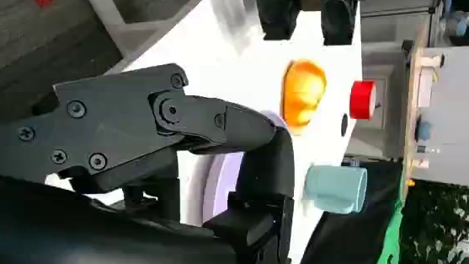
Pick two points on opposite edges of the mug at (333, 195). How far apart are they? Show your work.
Physical size ≈ 8.2 cm
Edge pixels: (332, 213), (336, 166)
Apparent size = √((336 − 332)² + (213 − 166)²) = 47 px
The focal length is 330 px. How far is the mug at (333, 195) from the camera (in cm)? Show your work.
Depth = focal length × physical size / apparent size = 330 × 8.2 / 47 = 57.6 cm
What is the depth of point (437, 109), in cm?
219.6
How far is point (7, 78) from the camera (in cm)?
83.7
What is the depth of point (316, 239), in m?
1.118
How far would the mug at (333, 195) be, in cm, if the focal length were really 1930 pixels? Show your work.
Depth = focal length × physical size / apparent size = 1930 × 8.2 / 47 = 336.7 cm
